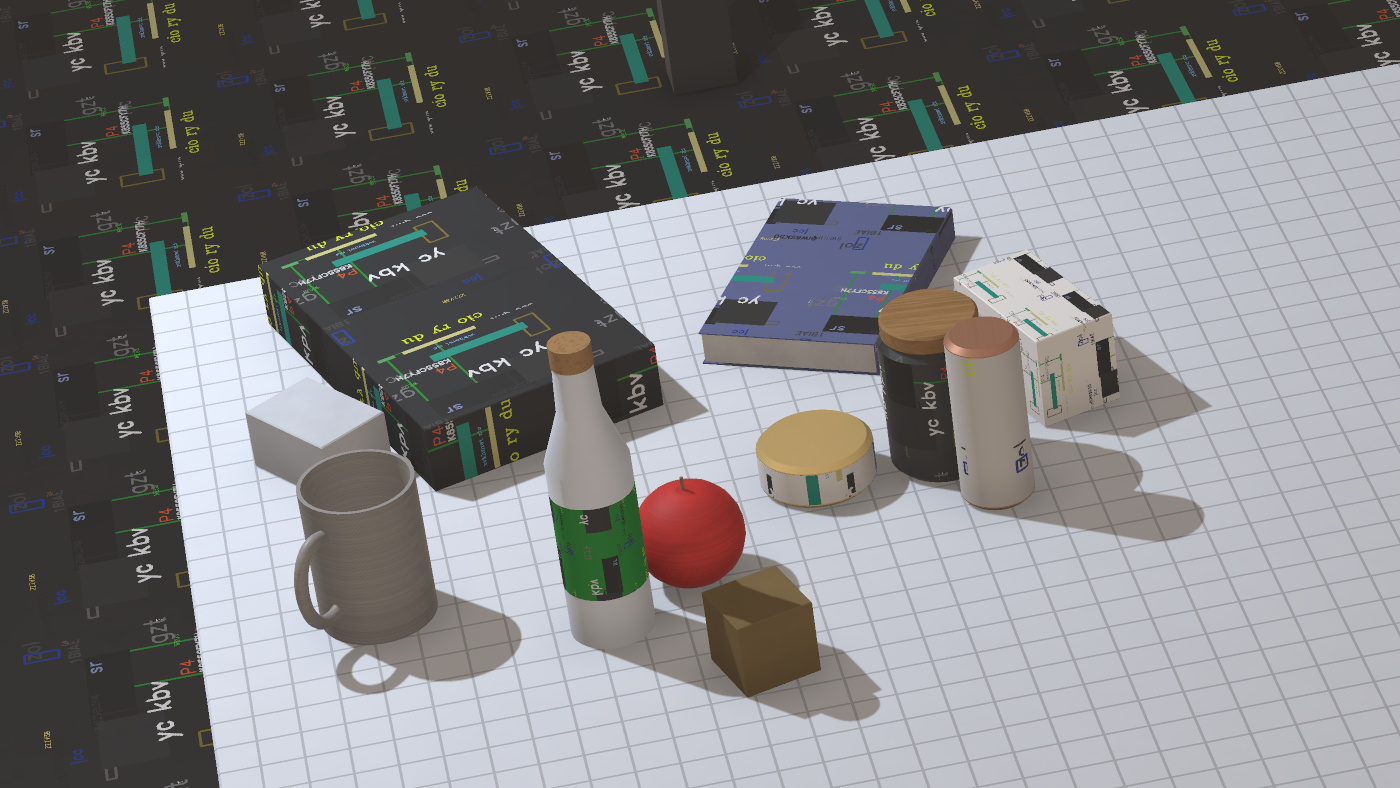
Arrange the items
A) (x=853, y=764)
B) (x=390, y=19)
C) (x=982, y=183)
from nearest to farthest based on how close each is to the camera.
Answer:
(x=853, y=764) → (x=982, y=183) → (x=390, y=19)

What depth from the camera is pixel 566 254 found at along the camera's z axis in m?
4.20

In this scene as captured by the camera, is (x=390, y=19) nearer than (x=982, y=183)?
No

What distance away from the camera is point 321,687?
146.55 inches

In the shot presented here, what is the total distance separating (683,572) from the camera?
147.10 inches

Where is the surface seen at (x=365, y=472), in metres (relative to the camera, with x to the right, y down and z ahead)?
(-0.236, 0.055, 3.781)

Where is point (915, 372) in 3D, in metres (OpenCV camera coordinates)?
(0.153, -0.015, 3.797)

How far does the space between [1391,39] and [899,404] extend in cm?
230.1

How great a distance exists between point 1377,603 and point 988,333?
0.34 metres

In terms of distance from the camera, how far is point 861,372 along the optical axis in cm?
399.1

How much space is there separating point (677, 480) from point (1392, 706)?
0.54 meters

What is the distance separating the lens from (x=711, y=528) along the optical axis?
12.235ft

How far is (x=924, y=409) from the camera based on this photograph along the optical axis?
381.2 centimetres

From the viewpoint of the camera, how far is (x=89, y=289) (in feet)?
19.28

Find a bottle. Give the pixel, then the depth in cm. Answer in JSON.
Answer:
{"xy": [594, 507], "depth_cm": 365.9}

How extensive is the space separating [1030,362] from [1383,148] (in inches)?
17.97

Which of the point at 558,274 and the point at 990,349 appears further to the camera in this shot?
the point at 558,274

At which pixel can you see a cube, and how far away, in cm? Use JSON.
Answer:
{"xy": [761, 631], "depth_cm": 362.7}

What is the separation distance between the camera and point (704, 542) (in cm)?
372.7
